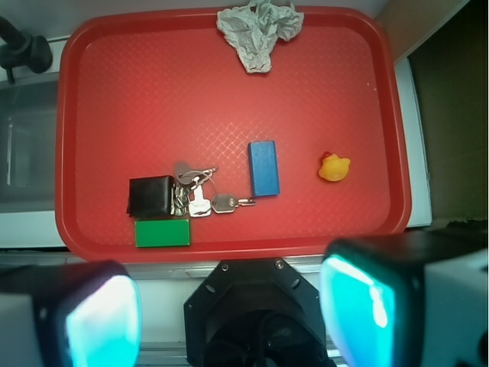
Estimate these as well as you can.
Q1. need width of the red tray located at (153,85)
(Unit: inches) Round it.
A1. 10

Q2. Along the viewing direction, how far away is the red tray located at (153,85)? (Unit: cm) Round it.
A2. 31

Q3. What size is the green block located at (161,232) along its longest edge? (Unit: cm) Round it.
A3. 6

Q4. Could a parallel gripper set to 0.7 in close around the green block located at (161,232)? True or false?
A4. false

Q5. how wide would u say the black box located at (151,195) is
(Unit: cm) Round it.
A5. 5

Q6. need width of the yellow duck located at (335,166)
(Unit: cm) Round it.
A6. 3

